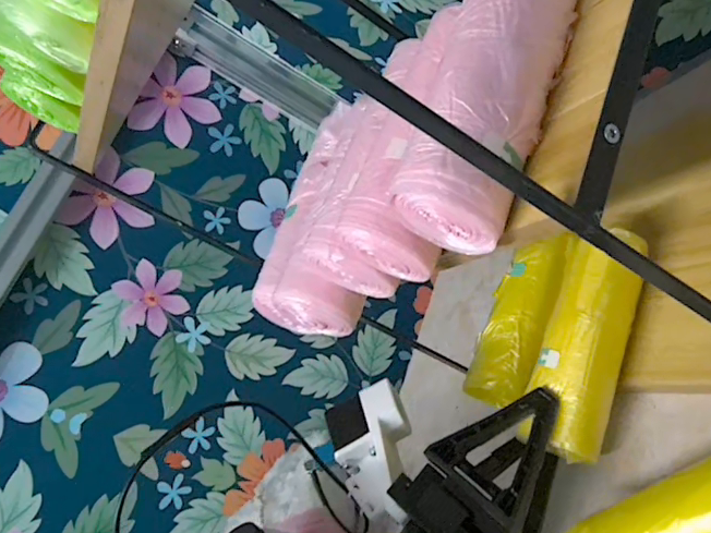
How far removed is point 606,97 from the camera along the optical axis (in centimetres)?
27.7

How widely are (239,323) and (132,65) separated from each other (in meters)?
0.48

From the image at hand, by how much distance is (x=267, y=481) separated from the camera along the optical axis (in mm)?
723

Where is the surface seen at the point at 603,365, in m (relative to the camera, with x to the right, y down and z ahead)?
(0.152, 0.055, 0.422)

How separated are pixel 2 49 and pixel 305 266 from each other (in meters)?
0.17

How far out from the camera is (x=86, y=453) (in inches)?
29.27

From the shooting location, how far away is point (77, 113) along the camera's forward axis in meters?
0.41

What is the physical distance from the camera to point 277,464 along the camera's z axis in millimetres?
739

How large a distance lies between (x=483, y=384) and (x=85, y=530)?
41.8 centimetres

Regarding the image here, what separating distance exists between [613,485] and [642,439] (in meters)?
0.03

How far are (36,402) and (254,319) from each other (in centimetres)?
20.7

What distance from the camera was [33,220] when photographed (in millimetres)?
728

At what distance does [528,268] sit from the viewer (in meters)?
0.52

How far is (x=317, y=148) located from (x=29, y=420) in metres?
0.39

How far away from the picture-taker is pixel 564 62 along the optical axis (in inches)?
12.77

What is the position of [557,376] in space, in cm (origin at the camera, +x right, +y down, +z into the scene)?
(12.5, 6.2, 43.0)

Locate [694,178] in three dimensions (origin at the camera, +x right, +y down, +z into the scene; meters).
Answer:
(0.235, -0.057, 0.467)

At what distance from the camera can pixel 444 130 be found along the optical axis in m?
0.25
